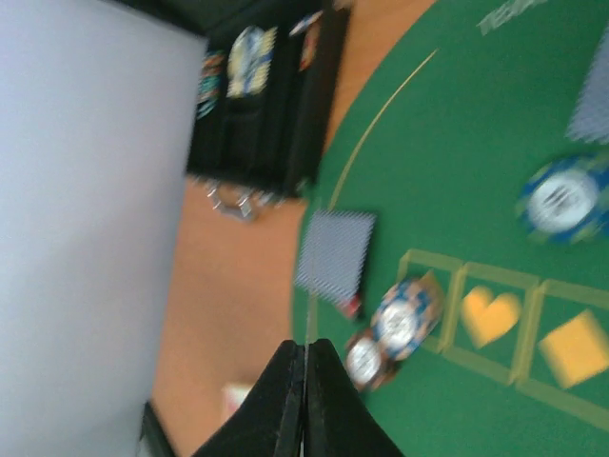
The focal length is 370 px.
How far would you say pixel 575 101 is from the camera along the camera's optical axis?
19.2 centimetres

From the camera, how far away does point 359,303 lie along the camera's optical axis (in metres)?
0.293

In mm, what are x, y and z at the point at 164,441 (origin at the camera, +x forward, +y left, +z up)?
(628, 240, -363)

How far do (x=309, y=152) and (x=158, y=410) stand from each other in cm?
56.6

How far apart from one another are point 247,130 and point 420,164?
256 millimetres

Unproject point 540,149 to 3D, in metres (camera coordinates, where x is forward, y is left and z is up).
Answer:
(0.203, -0.129, 0.043)

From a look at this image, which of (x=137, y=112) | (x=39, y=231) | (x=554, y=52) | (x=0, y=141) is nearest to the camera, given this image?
(x=554, y=52)

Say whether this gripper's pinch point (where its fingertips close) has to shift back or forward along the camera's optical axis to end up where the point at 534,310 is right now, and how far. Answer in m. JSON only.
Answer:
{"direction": "forward", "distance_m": 0.102}

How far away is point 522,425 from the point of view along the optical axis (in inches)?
7.73

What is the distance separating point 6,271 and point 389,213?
60.6 cm

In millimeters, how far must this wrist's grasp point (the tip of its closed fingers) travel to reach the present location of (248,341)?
359

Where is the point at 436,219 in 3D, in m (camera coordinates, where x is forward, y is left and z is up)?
(0.251, -0.088, 0.006)

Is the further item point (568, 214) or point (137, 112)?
point (137, 112)

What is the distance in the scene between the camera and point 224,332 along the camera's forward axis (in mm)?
485

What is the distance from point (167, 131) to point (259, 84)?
12.29 inches

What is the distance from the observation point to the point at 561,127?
19.6 cm

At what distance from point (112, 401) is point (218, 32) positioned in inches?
26.56

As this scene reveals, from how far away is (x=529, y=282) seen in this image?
20.1 centimetres

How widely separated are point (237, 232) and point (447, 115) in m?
0.309

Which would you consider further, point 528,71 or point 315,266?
point 315,266

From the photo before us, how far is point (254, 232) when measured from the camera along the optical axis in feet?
1.472

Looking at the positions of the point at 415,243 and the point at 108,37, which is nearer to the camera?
the point at 415,243

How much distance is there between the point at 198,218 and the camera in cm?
59.6

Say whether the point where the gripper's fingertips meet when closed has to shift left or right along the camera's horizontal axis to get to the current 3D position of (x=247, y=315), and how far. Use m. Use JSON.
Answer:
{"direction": "left", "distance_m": 0.068}

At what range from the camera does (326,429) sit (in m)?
0.054

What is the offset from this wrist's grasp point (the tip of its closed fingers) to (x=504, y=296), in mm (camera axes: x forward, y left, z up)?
(115, -113, -5)

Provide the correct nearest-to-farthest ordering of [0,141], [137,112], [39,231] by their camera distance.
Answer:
[0,141] → [39,231] → [137,112]
